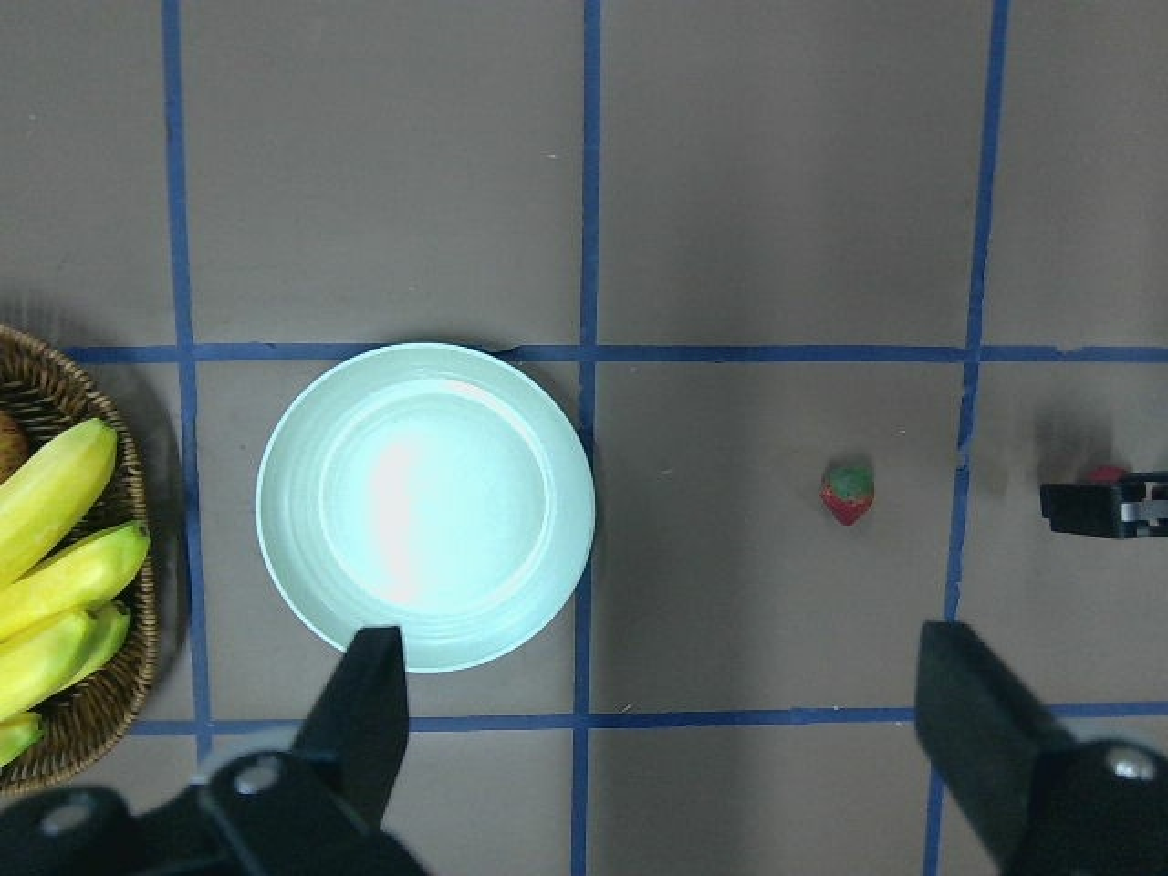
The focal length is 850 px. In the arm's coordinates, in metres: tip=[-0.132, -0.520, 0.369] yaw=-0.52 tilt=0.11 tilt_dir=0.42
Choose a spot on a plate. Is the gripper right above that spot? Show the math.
Plate: pixel (427, 500)
Where the gripper would land: (593, 428)
Error right in the picture ≈ -0.101 m
Error up in the picture ≈ -0.041 m
Picture right, in the arm's axes = (cos(yaw), sin(yaw)) = (cos(-0.52), sin(-0.52)) = (0.868, -0.497)
Picture up, in the arm's axes = (-sin(yaw), cos(yaw)) = (0.497, 0.868)
Move = error right × picture right + error up × picture up = -0.101 × (0.868, -0.497) + (-0.041) × (0.497, 0.868) = (-0.108, 0.015) m
Goal = tip + move = (-0.132, -0.520) + (-0.108, 0.015) = (-0.240, -0.505) m
Distance to move = √((-0.108)² + 0.015²) = 0.109 m
Lined up (within 0.02 m)? 0.109 ≥ 0.02, so no
